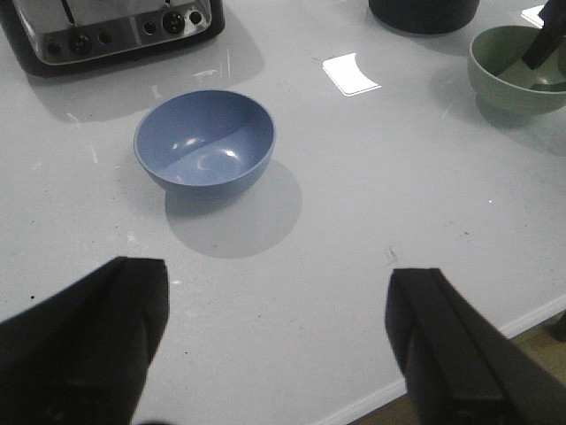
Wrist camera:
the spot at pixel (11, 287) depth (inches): 14.7
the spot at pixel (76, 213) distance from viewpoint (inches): 16.7
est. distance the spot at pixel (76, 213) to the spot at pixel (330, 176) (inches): 10.0
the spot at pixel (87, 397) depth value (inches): 2.8
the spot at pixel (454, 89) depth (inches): 21.4
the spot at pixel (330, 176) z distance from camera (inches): 17.8
